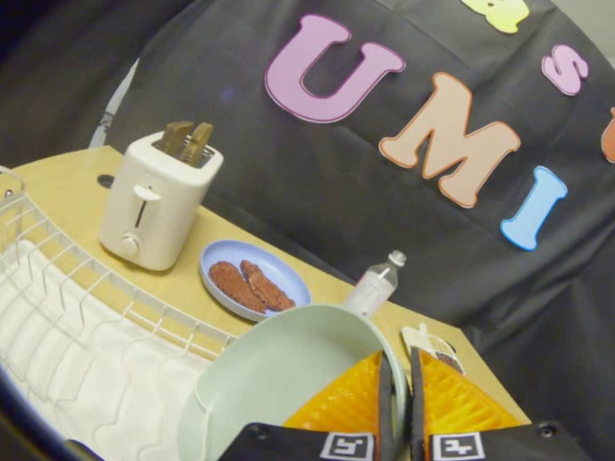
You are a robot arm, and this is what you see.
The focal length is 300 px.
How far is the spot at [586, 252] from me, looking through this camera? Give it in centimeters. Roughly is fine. Around 80 cm.
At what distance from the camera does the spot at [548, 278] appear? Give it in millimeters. About 827 mm from the camera.
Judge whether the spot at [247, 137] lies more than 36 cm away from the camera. yep
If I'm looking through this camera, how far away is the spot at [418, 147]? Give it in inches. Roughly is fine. Depth: 29 in.
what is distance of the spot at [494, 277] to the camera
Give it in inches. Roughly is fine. I'd estimate 33 in.
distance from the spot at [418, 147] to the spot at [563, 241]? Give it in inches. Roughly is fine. Roughly 27 in.
